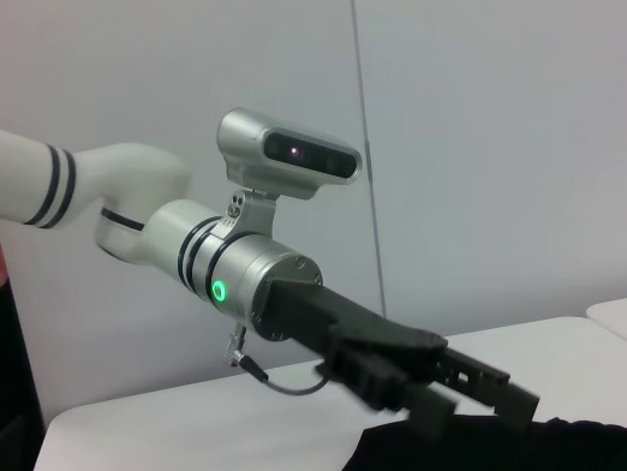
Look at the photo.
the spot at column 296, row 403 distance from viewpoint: 0.705 m
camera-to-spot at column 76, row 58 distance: 0.729 m
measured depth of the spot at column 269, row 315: 0.454 m
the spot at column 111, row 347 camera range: 0.833 m
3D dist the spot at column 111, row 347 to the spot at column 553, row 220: 0.531 m
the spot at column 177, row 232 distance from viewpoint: 0.505 m
